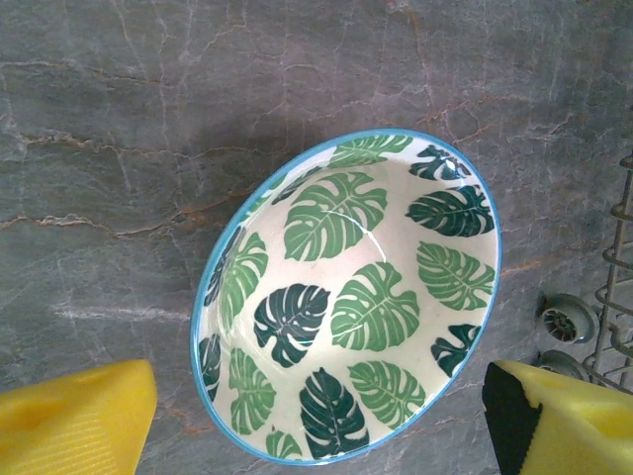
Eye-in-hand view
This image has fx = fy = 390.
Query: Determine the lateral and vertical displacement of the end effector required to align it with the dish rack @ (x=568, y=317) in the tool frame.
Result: 0.17 meters right / 0.09 meters down
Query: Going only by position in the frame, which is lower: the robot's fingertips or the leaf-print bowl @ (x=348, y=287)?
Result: The robot's fingertips
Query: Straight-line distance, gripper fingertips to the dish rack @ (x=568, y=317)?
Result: Approximately 0.24 meters
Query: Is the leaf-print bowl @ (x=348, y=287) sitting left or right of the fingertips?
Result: Right
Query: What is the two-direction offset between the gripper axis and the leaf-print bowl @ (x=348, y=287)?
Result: 0.01 meters right / 0.03 meters down
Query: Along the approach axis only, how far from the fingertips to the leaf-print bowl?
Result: Approximately 0.08 meters
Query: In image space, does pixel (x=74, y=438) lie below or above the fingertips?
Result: Below
